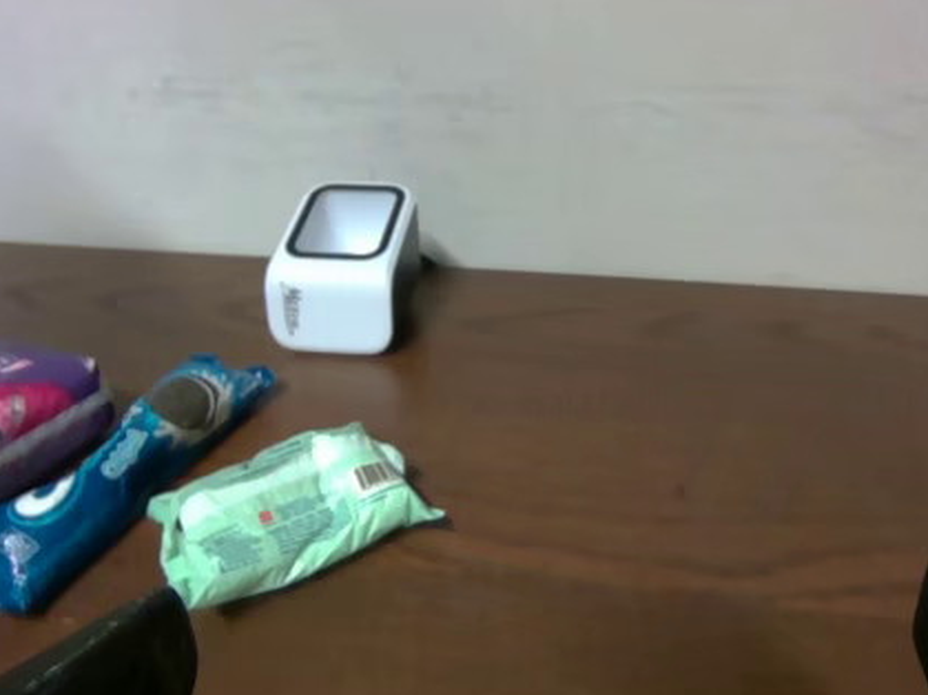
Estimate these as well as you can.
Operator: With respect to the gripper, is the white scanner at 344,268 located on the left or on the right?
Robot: Pretty sure it's left.
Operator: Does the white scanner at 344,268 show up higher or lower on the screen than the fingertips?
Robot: The white scanner at 344,268 is higher in the image.
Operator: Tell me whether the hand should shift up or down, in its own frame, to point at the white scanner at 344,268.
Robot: Move down.
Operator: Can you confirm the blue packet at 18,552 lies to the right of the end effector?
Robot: no
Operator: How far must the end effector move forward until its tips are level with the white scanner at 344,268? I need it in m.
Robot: Around 0.385 meters forward.
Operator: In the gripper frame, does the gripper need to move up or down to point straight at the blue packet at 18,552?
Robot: It's down in the gripper's frame.
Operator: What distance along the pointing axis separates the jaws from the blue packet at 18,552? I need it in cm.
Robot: 17.1 centimeters forward.
